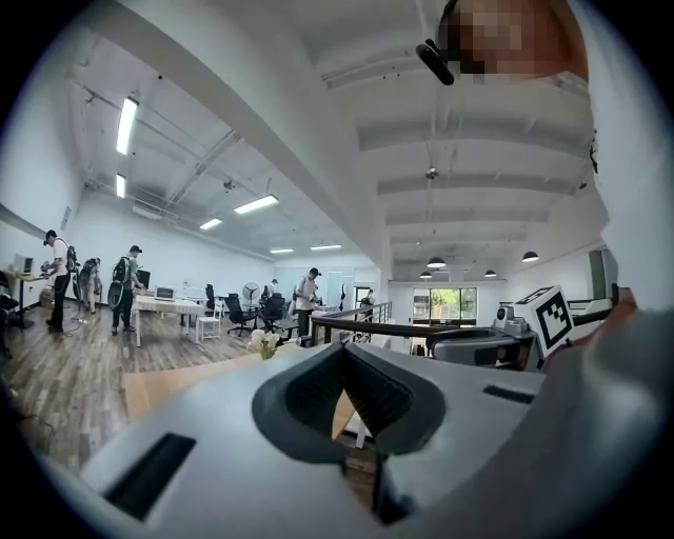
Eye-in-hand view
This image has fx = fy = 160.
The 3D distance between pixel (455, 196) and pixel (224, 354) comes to 19.3 ft.
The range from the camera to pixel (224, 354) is 7.1 ft.
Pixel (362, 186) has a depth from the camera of 8.3 ft.
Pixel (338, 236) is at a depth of 20.6 ft.
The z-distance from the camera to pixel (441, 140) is 5.7 ft.
